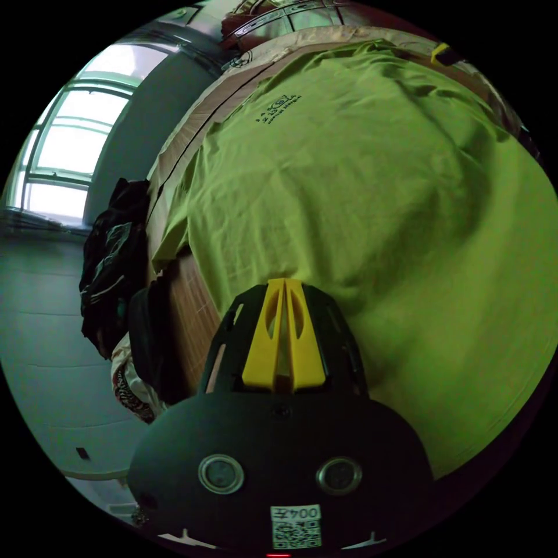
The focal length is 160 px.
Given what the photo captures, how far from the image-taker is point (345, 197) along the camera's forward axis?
185mm

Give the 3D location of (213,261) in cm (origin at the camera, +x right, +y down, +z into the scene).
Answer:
(-13.7, -4.8, 31.7)

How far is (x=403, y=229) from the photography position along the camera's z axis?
0.489 ft

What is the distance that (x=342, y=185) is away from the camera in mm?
188

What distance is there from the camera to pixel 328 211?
0.200 meters

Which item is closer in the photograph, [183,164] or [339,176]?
[339,176]

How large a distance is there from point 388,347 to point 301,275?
0.141m

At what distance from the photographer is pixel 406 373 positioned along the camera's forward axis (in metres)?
0.140

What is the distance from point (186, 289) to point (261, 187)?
0.311 meters

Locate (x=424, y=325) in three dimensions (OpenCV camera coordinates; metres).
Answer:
(0.161, 0.045, 0.137)

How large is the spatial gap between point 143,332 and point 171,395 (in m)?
0.225

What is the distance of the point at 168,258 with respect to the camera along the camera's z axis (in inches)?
16.63

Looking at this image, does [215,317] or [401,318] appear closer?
[401,318]

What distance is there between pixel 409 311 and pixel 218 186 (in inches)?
17.62

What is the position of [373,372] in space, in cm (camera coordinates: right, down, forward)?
(11.1, 10.5, 16.2)

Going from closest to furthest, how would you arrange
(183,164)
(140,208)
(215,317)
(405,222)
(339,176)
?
1. (405,222)
2. (339,176)
3. (215,317)
4. (183,164)
5. (140,208)

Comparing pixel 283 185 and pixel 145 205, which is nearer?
pixel 283 185

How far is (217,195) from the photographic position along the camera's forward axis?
1.125ft

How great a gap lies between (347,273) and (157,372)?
576mm

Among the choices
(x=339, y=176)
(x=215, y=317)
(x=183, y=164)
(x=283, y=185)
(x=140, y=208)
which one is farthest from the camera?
(x=140, y=208)

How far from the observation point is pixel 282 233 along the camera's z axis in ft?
0.782

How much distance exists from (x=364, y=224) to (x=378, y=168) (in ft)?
0.273

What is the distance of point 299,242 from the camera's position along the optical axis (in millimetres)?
221
